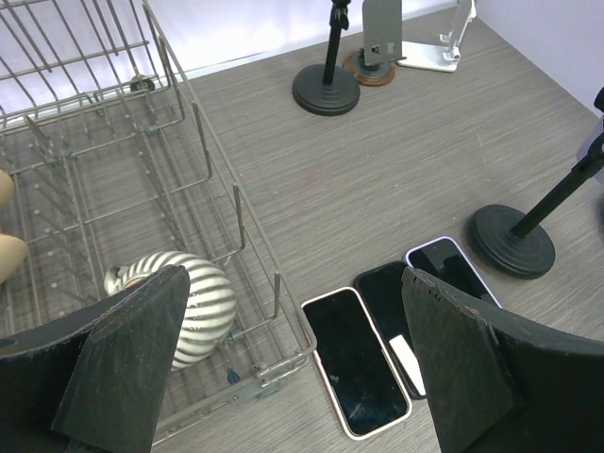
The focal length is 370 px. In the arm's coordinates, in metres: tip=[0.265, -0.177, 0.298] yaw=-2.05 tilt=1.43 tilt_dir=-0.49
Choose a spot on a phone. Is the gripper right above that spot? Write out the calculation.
Phone: at (365, 389)
Where the gripper would land: (280, 385)
Gap right in the image ≈ 0.089 m
Gap up in the image ≈ -0.004 m
Image right, in the arm's axes = (cos(yaw), sin(yaw)) = (cos(-2.05), sin(-2.05)) = (-0.461, -0.887)
Image up, in the arm's axes = (-sin(yaw), cos(yaw)) = (0.887, -0.461)
Move = gap right · image right + gap up · image up = 0.089 · (-0.461, -0.887) + (-0.004) · (0.887, -0.461) = (-0.045, -0.077) m
Goal = tip + move = (0.265, -0.177) + (-0.045, -0.077) = (0.220, -0.254) m
Distance to move = √((-0.045)² + (-0.077)²) = 0.089 m
Lined up (within 0.02 m)? 0.089 ≥ 0.02, so no
